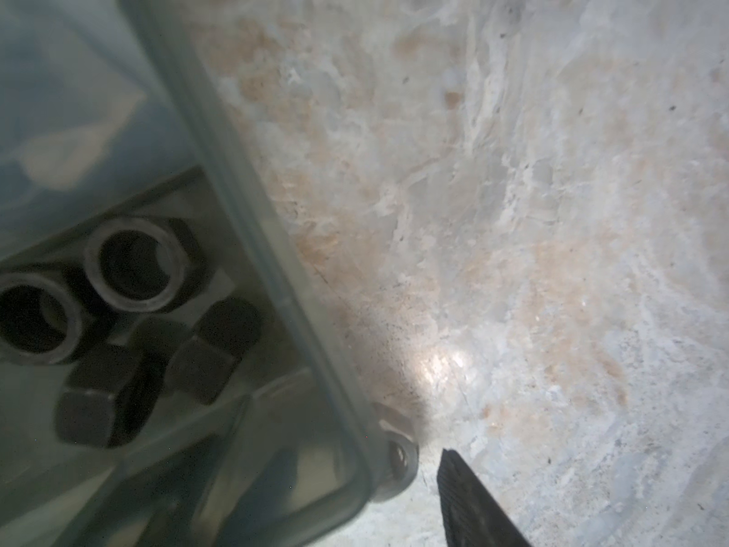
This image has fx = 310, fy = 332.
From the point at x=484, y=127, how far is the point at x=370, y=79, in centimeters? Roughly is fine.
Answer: About 4 centimeters, straight-line.
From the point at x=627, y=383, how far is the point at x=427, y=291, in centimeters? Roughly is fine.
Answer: About 9 centimeters, straight-line.
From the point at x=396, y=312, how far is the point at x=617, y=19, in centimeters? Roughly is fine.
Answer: About 11 centimeters, straight-line.
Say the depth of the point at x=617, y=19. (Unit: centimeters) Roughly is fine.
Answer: Somewhere near 9 centimeters.
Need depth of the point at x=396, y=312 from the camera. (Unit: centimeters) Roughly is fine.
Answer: Roughly 10 centimeters from the viewpoint.
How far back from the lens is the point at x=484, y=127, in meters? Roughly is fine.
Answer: The point at x=484, y=127 sits about 0.09 meters away.
